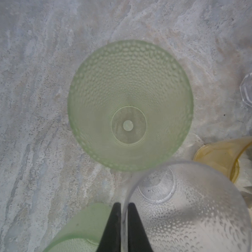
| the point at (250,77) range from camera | 18.7 cm |
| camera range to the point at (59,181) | 18.2 cm |
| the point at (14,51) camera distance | 19.4 cm |
